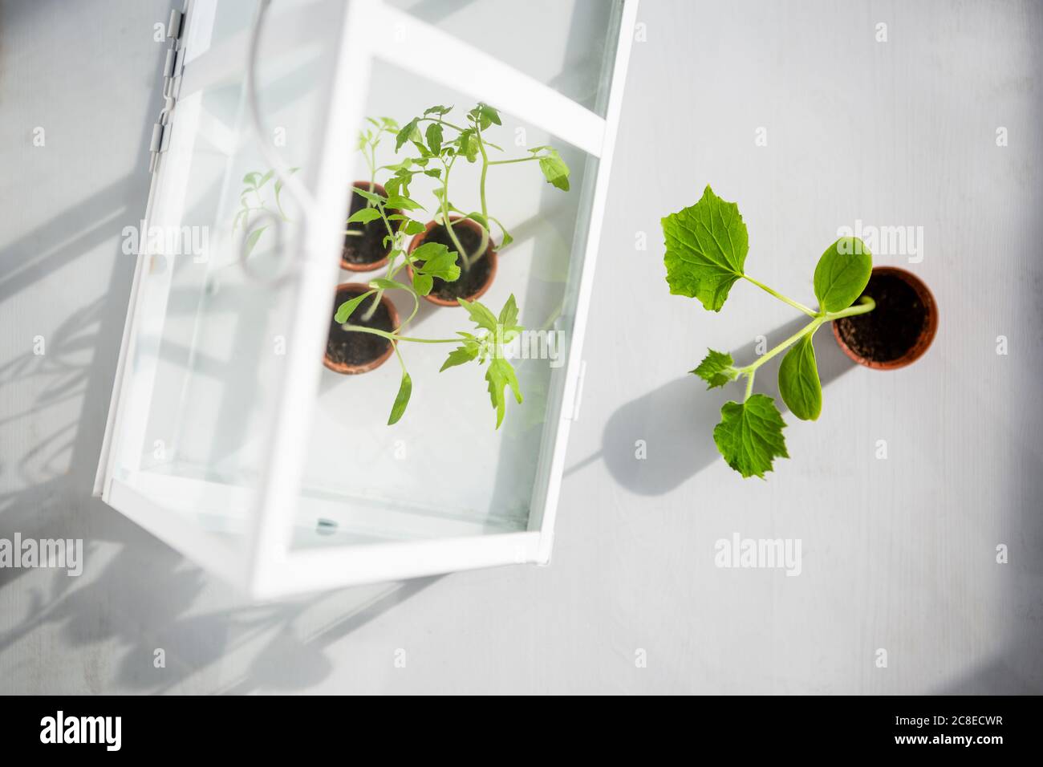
Please tell me how long the glass panel at pixel (452, 402) is.
It's about 0.244 meters long.
In terms of depth, which comes first from the camera: the glass panel at pixel (452, 402) or the terracotta pot at pixel (920, 338)?
I'd say the glass panel.
Measure the width of the terracotta pot at pixel (920, 338) from the image.
Somewhere near 0.067 meters.
